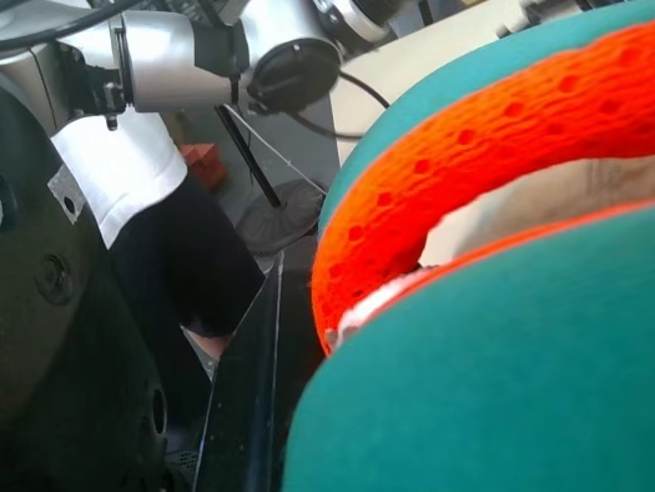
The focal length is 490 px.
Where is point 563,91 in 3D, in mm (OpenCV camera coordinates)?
(28, -18, 59)

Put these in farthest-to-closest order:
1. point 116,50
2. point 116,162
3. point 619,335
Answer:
1. point 116,162
2. point 116,50
3. point 619,335

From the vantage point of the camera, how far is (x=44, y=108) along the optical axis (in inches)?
10.29

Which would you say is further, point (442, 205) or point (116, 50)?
point (116, 50)

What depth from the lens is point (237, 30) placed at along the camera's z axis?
0.32m

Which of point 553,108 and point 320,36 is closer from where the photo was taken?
point 553,108

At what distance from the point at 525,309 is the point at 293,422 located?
0.03 m

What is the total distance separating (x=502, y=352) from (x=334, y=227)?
25 millimetres

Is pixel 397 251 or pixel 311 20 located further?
pixel 311 20

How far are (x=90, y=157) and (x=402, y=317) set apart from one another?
1.931 feet

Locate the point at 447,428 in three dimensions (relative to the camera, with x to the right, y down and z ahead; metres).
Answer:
(0.012, 0.018, 0.050)

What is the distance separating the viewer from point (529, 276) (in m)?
0.05

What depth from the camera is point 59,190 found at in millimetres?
221

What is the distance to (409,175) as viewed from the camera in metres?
0.06

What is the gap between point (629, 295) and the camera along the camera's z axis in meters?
0.05

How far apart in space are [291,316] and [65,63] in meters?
0.28

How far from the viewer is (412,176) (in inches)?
2.43

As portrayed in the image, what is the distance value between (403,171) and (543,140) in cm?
1.7

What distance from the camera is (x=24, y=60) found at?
240mm

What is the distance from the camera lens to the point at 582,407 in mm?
47

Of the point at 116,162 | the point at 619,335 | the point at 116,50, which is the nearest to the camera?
the point at 619,335

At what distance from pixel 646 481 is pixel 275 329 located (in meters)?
0.04

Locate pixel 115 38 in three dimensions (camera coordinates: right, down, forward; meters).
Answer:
(-0.128, -0.125, 0.286)
